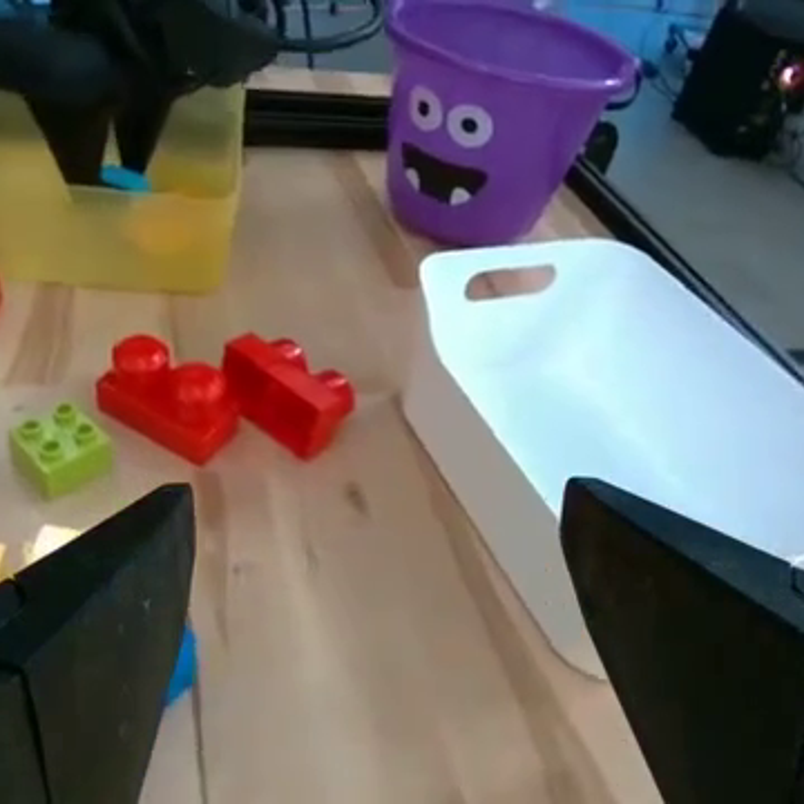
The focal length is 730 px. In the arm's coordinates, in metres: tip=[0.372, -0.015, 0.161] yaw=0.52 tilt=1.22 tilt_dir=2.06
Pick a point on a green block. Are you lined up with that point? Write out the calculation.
Green block: pixel (59, 445)
Spot straight below the gripper: below the picture
Error right in the picture ~ -0.111 m
Error up in the picture ~ 0.149 m
Picture right, in the arm's axes = (cos(yaw), sin(yaw)) = (cos(0.52), sin(0.52)) = (0.868, 0.497)
Picture up, in the arm's axes = (-sin(yaw), cos(yaw)) = (-0.497, 0.868)
Move = error right * picture right + error up * picture up = -0.111 * (0.868, 0.497) + 0.149 * (-0.497, 0.868) = (-0.170, 0.074) m
Target = tip + move = (0.372, -0.015) + (-0.170, 0.074) = (0.202, 0.059) m
Distance to move = sqrt((-0.170)**2 + 0.074**2) = 0.185 m
Lined up (within 0.02 m)? 0.185 >= 0.02, so no
